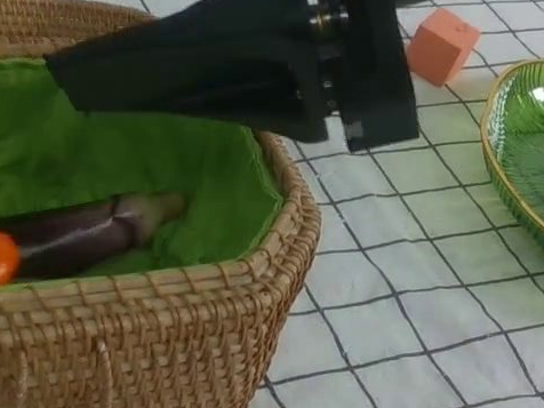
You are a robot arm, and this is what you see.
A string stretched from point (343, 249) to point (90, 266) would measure 18.0 centimeters.
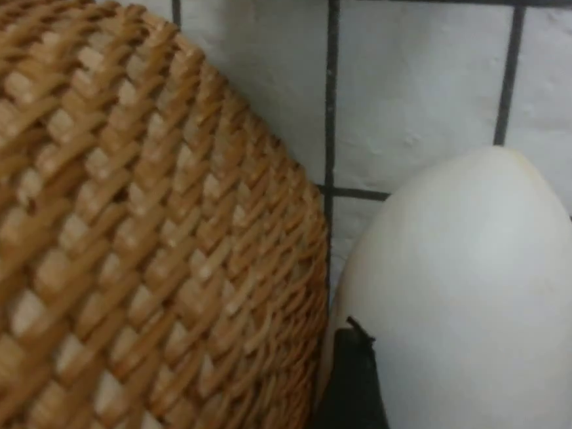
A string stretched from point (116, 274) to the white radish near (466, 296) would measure 7.2 centimeters.
